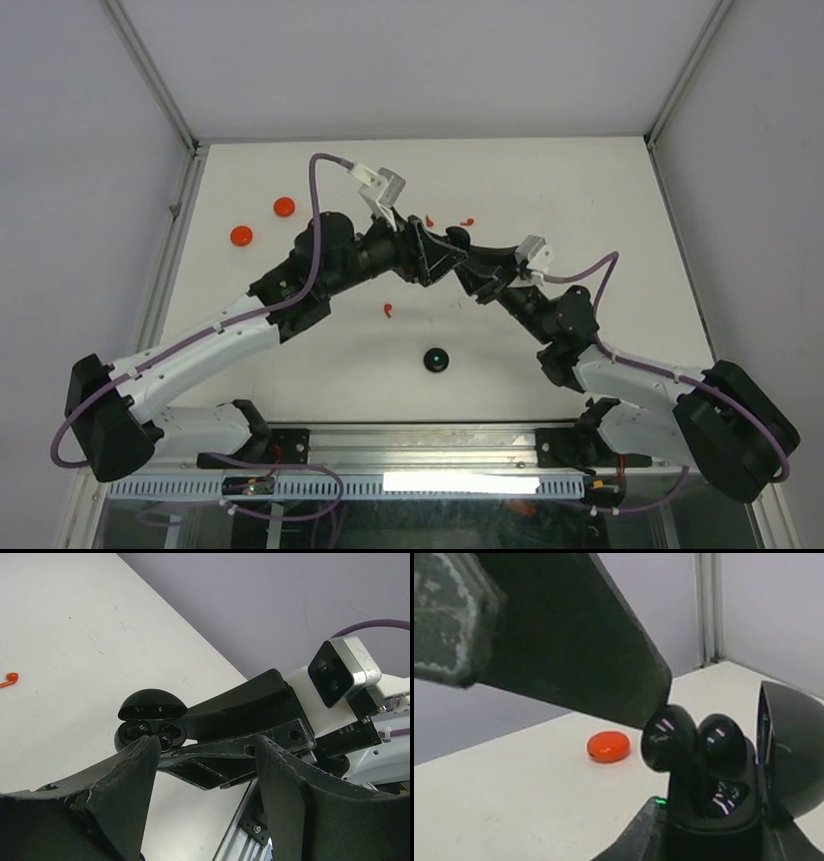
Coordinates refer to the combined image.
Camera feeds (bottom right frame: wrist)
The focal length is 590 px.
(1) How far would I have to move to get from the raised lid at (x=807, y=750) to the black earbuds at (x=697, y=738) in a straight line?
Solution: 26 mm
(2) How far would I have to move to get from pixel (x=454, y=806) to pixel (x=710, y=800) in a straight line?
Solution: 550 mm
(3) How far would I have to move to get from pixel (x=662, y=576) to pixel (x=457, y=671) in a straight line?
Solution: 862 mm
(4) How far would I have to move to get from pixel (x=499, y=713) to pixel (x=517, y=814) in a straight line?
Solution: 276 mm
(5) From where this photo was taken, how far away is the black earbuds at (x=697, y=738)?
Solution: 130 mm
